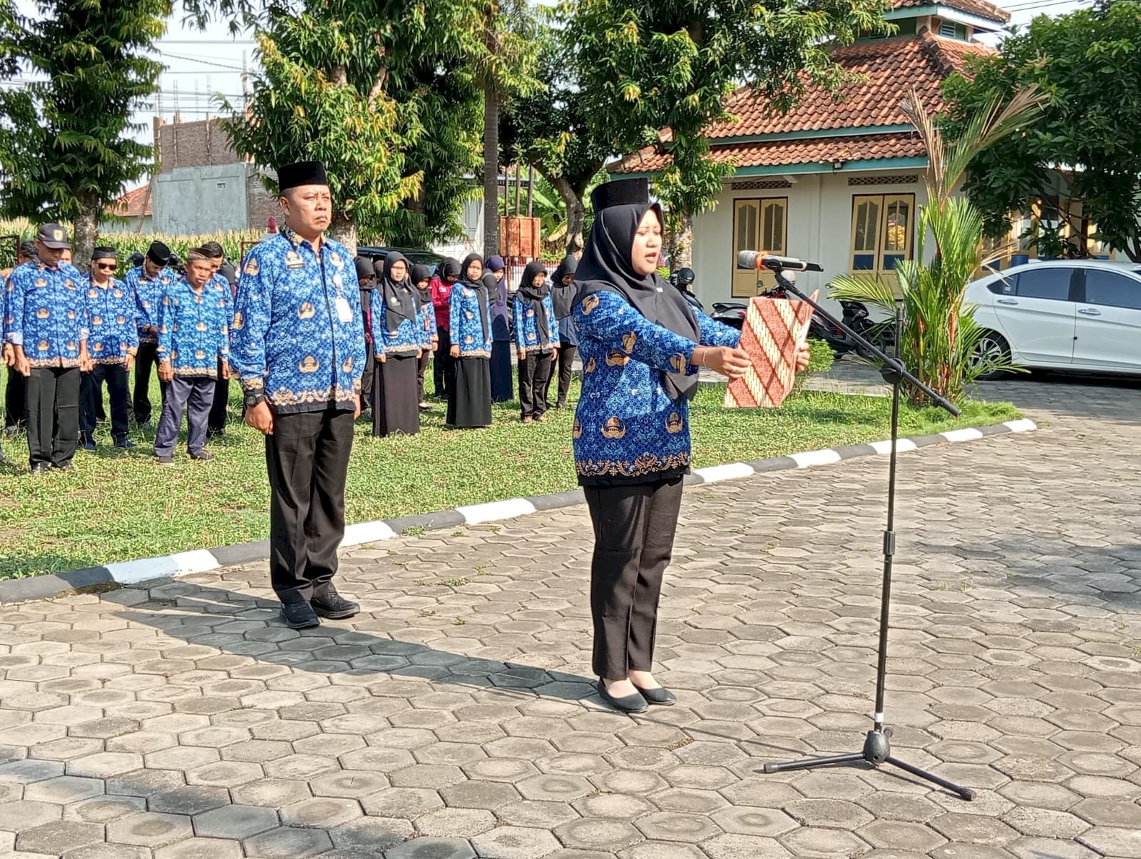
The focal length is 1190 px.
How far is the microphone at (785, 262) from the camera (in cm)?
395.3
